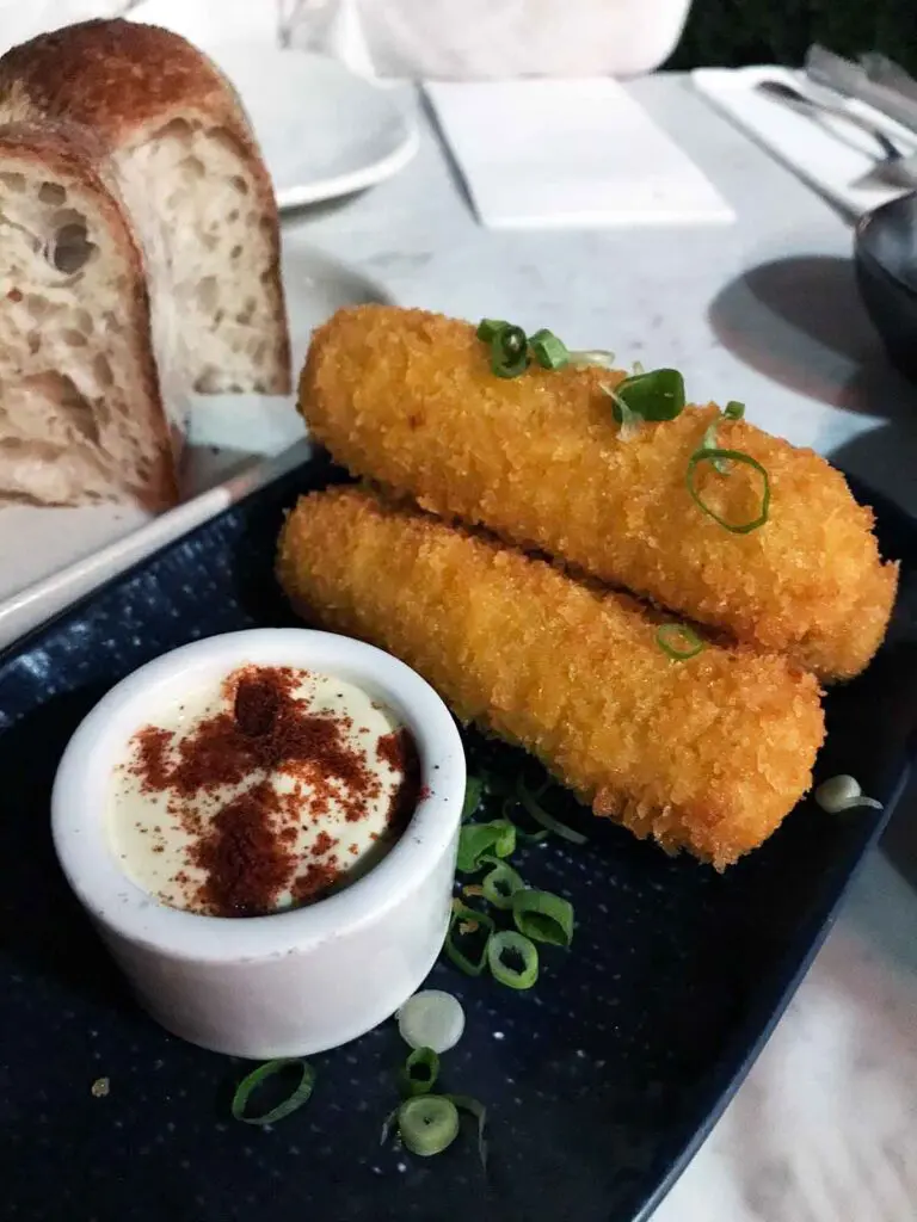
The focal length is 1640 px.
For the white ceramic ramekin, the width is 6.5 centimeters.
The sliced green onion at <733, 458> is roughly 1.4 centimeters across.
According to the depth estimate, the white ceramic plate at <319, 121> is 48.9 centimeters from the camera.
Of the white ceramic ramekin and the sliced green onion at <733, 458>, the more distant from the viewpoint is the sliced green onion.
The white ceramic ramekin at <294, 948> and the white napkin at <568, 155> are 32.4 centimeters apart.
